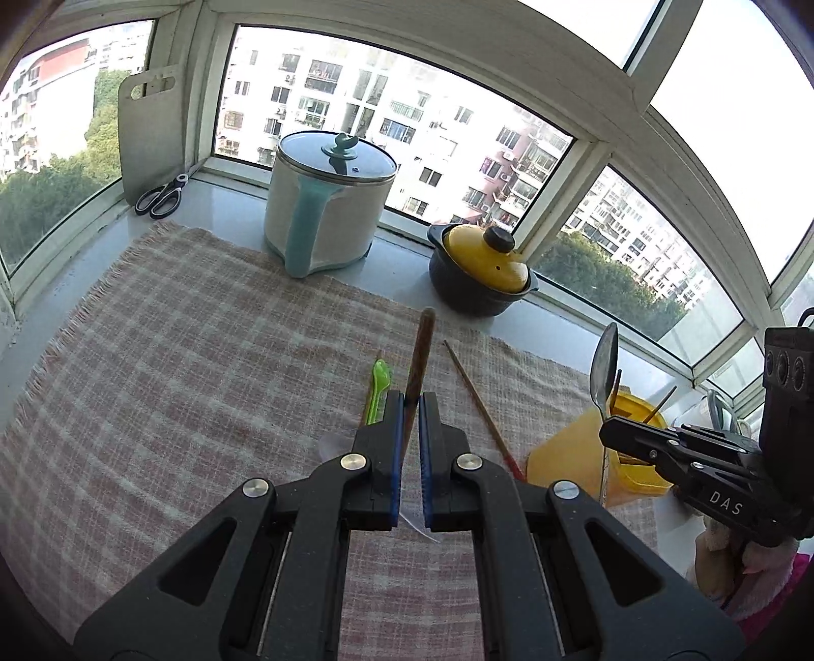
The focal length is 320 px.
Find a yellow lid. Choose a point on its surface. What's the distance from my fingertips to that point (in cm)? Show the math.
Where the fingertips would meet: at (407, 403), depth ≈ 13.1 cm
Yellow lid: at (487, 256), depth ≈ 43.6 cm
Forward = object depth - fingertip depth = 43.6 - 13.1 = 30.5 cm
Right of the fingertips ≈ 11.4 cm
Down from the fingertips ≈ -12.9 cm
Total distance = sqrt(forward^2 + right^2 + down^2) = sqrt(30.5^2 + 11.4^2 + (-12.9)^2) = 35.0 cm
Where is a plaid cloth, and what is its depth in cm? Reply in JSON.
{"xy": [202, 370], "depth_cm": 26.9}
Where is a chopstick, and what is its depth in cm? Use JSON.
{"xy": [470, 386], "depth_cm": 38.7}
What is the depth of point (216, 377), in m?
0.273
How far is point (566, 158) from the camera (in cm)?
42.9
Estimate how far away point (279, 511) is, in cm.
6.4
